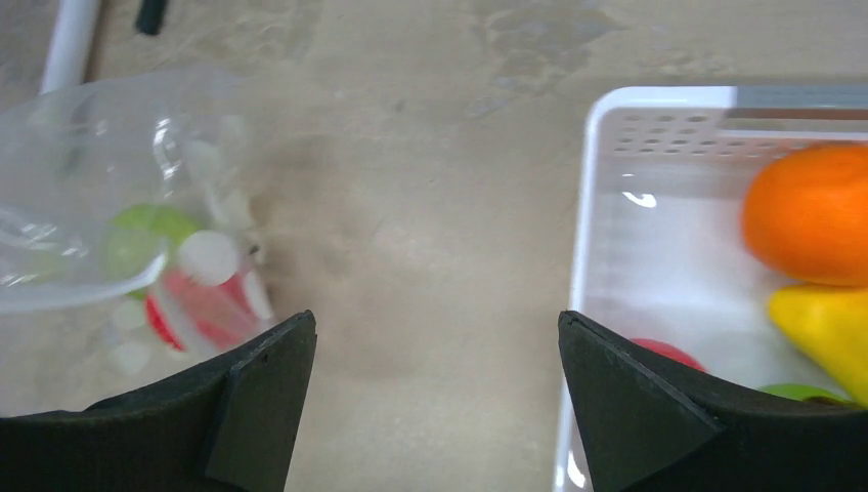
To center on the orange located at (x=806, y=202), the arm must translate right.
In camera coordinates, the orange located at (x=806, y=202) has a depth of 21.1 centimetres.
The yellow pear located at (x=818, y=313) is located 21.7 centimetres from the end effector's fingertips.
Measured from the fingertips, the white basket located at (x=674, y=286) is 19.9 centimetres away.
